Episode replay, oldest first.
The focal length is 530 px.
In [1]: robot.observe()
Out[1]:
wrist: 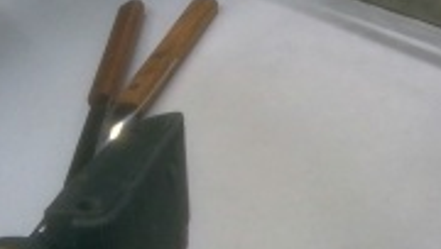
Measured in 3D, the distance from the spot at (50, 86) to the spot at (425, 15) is 21.2 cm.
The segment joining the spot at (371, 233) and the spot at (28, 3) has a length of 32.2 cm.
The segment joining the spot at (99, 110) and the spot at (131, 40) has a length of 6.4 cm.
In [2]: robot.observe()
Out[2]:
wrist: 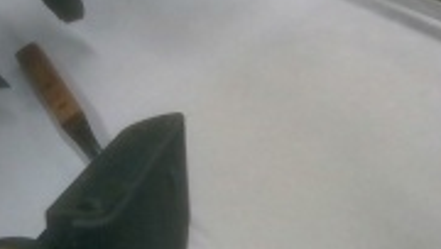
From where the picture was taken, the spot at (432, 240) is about 18.2 cm away.
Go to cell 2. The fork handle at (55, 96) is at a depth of 31.5 cm.
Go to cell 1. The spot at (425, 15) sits 25.6 cm from the camera.
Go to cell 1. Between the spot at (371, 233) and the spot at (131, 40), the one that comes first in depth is the spot at (371, 233).
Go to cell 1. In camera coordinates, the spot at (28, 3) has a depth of 41.2 cm.
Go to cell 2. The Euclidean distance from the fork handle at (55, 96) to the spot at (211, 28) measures 9.6 cm.
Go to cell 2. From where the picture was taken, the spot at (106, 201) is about 7.3 cm away.
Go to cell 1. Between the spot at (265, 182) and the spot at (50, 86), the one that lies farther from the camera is the spot at (50, 86).
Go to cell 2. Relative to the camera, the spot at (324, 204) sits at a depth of 20.9 cm.
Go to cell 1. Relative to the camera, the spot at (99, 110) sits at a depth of 27.7 cm.
